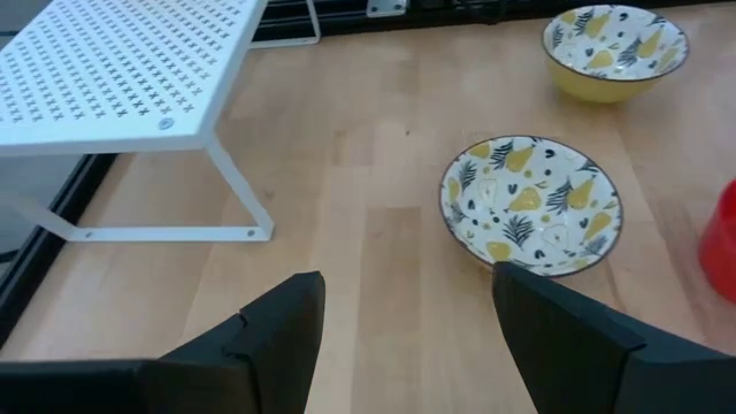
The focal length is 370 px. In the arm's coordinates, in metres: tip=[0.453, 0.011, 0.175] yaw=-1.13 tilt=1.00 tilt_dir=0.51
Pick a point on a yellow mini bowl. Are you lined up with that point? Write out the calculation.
Yellow mini bowl: at (614, 45)
Going straight down, the gripper lands at: (416, 397)
Offset right in the picture ≈ 0.228 m
Offset up in the picture ≈ 0.313 m
Picture right, in the arm's axes = (cos(yaw), sin(yaw)) = (cos(-1.13), sin(-1.13)) = (0.427, -0.904)
Picture up, in the arm's axes = (-sin(yaw), cos(yaw)) = (0.904, 0.427)
Move = offset right × picture right + offset up × picture up = 0.228 × (0.427, -0.904) + 0.313 × (0.904, 0.427) = (0.380, -0.072) m
New position = tip + move = (0.453, 0.011) + (0.380, -0.072) = (0.833, -0.061) m
Length of the move = √(0.380² + (-0.072)²) = 0.387 m
Lined up (within 0.02 m)? 0.387 ≥ 0.02, so no
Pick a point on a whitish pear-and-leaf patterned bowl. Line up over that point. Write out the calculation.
Whitish pear-and-leaf patterned bowl: at (530, 202)
Going straight down, the gripper lands at: (416, 397)
Offset right in the picture ≈ 0.104 m
Offset up in the picture ≈ 0.139 m
Picture right, in the arm's axes = (cos(yaw), sin(yaw)) = (cos(-1.13), sin(-1.13)) = (0.427, -0.904)
Picture up, in the arm's axes = (-sin(yaw), cos(yaw)) = (0.904, 0.427)
Move = offset right × picture right + offset up × picture up = 0.104 × (0.427, -0.904) + 0.139 × (0.904, 0.427) = (0.170, -0.035) m
New position = tip + move = (0.453, 0.011) + (0.170, -0.035) = (0.623, -0.024) m
Length of the move = √(0.170² + (-0.035)²) = 0.174 m
Lined up before moving (within 0.02 m)? 0.174 ≥ 0.02, so no
